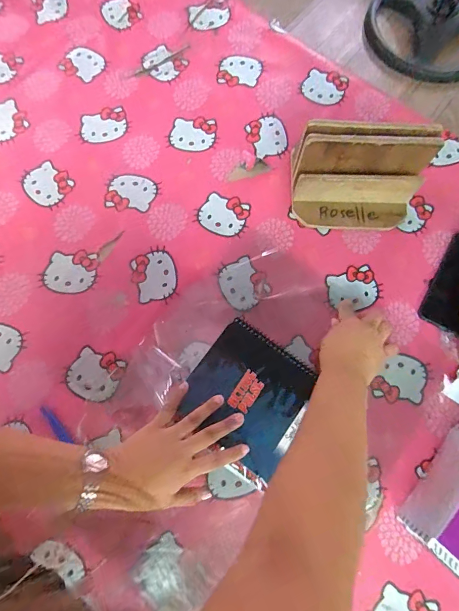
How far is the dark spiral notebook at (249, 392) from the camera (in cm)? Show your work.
Opposite edges: (302, 362), (227, 469)
True span ≈ 16.8 cm
Span in pixels = √((302 - 227)² + (469 - 362)²) = 131 px
Focal length ≈ 360 px
Depth = focal length × true span / span in pixels = 360 × 16.8 / 131 = 46.2 cm
